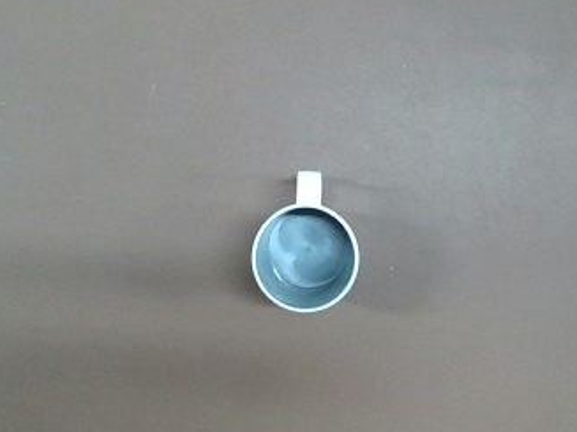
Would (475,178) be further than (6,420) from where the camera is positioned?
No

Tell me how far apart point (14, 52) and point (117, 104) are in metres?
0.101

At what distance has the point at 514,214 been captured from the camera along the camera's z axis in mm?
603

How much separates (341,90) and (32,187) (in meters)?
0.291

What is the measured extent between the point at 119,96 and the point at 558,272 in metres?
0.424

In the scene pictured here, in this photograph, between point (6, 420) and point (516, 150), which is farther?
point (6, 420)

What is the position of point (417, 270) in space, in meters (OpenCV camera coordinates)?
(0.117, 0.050, 0.611)

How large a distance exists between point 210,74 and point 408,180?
0.198 meters

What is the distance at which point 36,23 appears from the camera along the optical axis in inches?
24.71

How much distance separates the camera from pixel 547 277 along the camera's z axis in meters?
0.603

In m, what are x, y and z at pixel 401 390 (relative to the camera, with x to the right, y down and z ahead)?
(0.105, 0.162, 0.616)

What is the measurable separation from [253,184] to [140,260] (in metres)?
0.124

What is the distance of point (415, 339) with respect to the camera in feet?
2.013

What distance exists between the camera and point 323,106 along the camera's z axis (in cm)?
61.2

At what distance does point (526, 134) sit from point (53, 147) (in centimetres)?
42.2

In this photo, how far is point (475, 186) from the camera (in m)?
0.605

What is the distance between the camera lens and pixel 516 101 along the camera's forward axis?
0.599 m

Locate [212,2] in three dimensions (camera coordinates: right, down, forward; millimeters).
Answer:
(-65, -185, 616)

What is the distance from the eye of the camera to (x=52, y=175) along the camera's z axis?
632mm

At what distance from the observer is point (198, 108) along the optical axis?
62.1 cm
